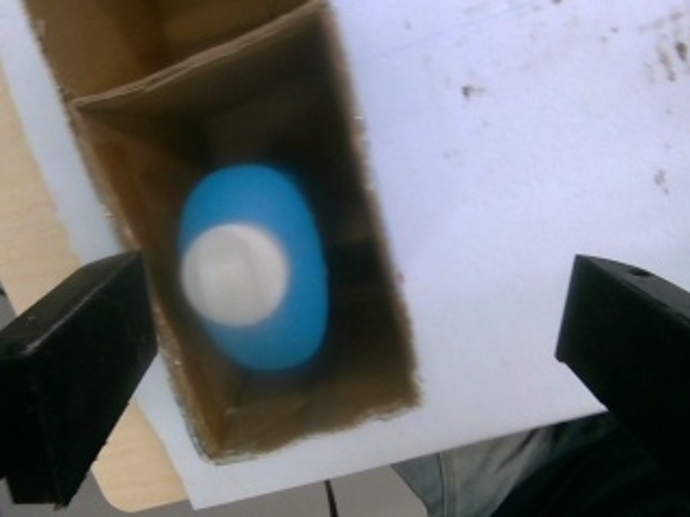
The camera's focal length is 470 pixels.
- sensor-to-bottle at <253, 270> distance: 6 in.
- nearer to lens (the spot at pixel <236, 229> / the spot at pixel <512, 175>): The spot at pixel <236, 229>.
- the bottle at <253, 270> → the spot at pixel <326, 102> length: 8 in.
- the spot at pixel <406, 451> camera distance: 15 in.
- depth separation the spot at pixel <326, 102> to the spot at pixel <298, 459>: 2 in.
